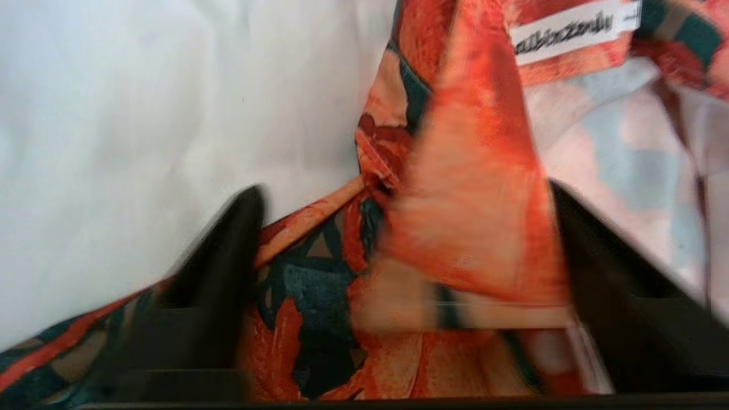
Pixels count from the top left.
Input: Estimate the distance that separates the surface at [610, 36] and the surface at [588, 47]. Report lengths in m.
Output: ~0.009 m
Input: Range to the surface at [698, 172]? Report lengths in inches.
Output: ~7.2 in
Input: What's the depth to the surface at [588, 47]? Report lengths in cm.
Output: ~15.6 cm
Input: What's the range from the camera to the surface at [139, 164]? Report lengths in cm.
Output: ~12.2 cm
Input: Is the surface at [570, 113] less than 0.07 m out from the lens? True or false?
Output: false
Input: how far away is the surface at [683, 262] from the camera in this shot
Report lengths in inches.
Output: ~6.7 in
